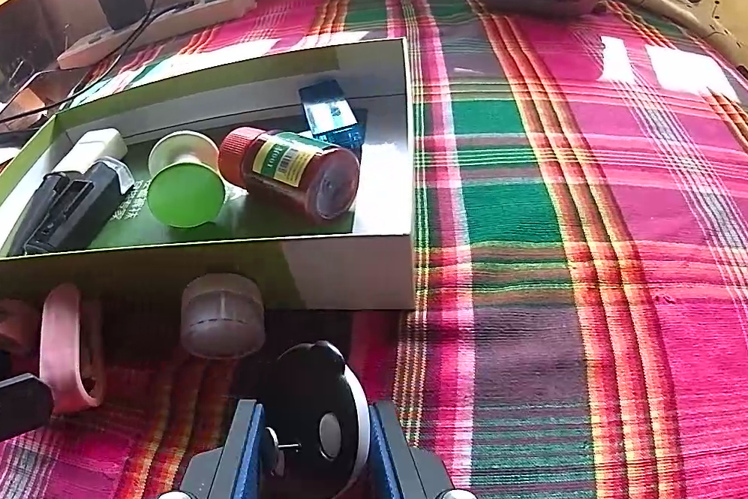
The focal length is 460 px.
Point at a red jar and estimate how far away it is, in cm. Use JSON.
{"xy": [295, 172], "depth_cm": 16.2}
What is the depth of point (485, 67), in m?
0.247
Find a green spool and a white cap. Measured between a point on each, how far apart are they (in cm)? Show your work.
Green spool: pixel (186, 183), depth ≈ 18.5 cm
White cap: pixel (223, 314), depth ≈ 14.0 cm
Offset across the image ≈ 5.9 cm
Depth offset = 18.5 − 14.0 = 4.5 cm
Straight-line distance = √(offset across the image² + depth offset²) = √(5.9² + 4.5²) = 7.4 cm
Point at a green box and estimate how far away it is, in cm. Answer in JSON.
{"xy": [133, 266], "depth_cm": 15.3}
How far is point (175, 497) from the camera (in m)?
0.079
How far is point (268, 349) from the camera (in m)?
0.154
